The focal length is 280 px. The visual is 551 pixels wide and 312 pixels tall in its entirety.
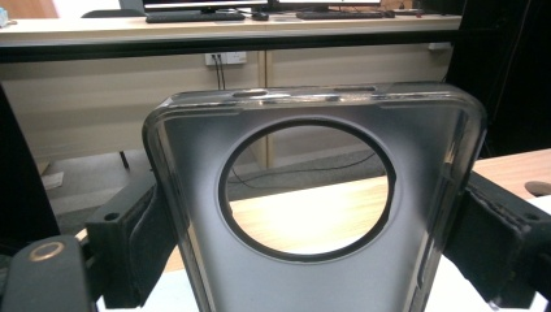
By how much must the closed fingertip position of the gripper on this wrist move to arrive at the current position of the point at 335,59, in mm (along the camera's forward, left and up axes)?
(1274, -288, 485)

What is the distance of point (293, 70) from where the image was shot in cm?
134.6

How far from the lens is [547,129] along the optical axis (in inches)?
46.17

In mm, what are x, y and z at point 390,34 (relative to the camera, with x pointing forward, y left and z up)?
(1005, -412, 436)

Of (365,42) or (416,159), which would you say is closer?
(416,159)

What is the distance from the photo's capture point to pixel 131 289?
66mm

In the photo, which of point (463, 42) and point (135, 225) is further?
point (463, 42)

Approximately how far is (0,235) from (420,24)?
1.938 metres

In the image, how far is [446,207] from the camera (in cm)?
7.7

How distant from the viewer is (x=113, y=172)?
162.3 centimetres

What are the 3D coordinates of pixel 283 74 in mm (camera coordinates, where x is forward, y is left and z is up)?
(1340, -39, 386)

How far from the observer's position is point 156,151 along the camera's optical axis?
0.070 metres

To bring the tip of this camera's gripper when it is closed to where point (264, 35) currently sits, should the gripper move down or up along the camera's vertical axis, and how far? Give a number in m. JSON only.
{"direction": "up", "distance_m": 0.378}

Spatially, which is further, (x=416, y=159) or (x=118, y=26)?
(x=118, y=26)

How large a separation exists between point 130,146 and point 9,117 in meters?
0.487

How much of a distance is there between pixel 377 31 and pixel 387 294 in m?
1.087

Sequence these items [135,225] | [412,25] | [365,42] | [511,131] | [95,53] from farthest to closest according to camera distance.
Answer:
[412,25], [511,131], [365,42], [95,53], [135,225]

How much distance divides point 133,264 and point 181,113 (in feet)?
0.121

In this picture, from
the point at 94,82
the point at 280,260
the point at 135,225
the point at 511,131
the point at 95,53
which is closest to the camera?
the point at 135,225

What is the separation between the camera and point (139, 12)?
5.175ft

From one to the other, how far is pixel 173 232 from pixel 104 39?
2.871 ft

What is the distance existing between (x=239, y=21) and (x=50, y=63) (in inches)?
29.87

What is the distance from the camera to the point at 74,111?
3.619ft

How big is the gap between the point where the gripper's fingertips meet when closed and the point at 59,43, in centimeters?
88.5

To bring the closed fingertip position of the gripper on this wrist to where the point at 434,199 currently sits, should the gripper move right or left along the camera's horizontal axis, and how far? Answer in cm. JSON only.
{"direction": "right", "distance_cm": 3.4}

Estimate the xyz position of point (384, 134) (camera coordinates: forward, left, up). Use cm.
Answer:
(7.0, -2.7, 0.5)

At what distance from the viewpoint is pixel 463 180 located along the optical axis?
7.2 centimetres
